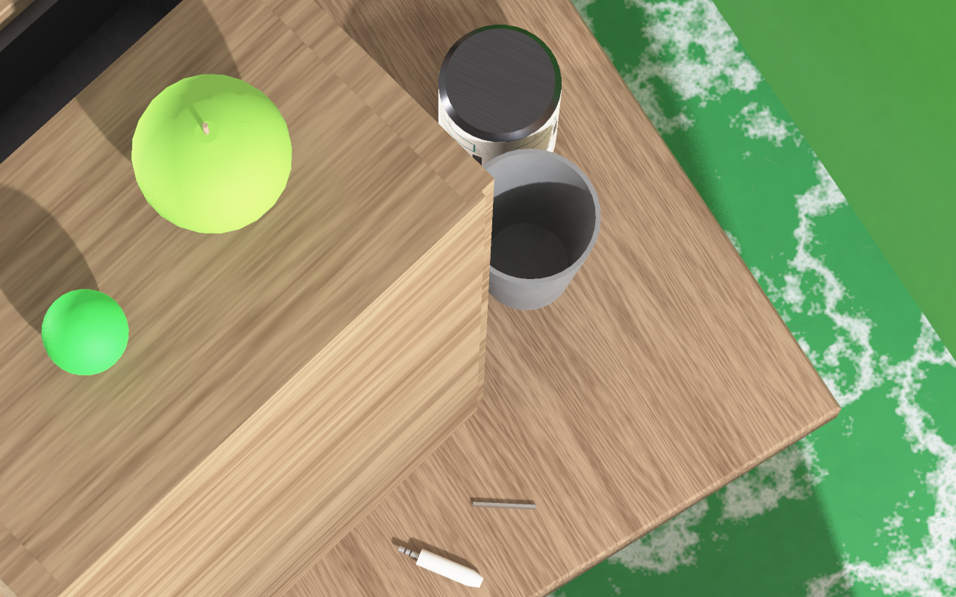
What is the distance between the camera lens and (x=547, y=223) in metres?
1.974

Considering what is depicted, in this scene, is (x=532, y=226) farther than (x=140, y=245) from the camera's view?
Yes

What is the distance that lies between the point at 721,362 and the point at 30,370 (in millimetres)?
608

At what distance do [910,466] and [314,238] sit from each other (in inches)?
49.58

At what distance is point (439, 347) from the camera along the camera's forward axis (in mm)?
1700

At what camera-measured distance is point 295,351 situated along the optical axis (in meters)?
1.478

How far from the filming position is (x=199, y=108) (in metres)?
1.437

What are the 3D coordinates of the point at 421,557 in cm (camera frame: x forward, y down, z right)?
(192.3, 15.7, -3.4)

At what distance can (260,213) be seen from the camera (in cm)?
145.8

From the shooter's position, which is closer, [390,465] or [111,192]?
[111,192]

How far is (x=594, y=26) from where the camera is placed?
2.754 metres

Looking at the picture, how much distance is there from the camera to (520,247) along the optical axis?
197.8 centimetres

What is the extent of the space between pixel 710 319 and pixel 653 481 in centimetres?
10.9

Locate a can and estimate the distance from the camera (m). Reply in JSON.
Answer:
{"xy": [500, 92], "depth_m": 1.892}

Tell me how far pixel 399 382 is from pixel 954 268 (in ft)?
3.125

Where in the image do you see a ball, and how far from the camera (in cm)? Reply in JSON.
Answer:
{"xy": [84, 332], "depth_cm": 143.9}

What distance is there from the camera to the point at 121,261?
1.488 meters

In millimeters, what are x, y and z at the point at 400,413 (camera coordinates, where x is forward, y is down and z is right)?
(1761, 64, -43)

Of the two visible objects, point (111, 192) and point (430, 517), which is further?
point (430, 517)
